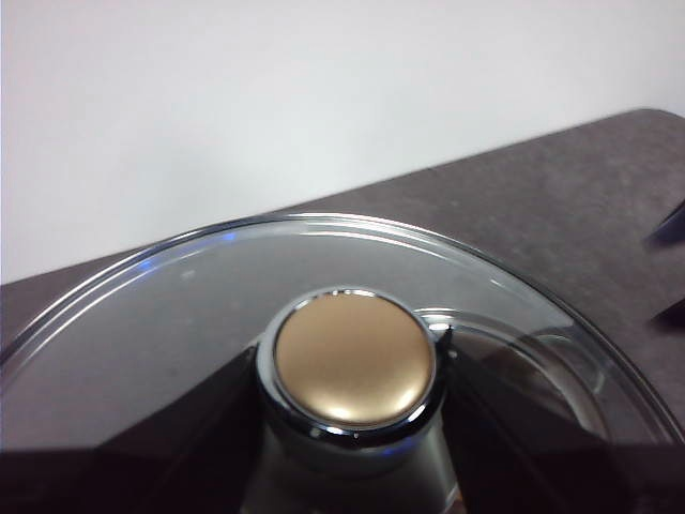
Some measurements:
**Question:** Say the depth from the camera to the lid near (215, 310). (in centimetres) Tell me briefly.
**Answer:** Maybe 18.3 cm.

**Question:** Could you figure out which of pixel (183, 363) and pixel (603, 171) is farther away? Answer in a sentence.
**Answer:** I'd go with pixel (603, 171).

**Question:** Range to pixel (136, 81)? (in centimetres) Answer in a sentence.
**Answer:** The camera is 62.3 cm from pixel (136, 81).

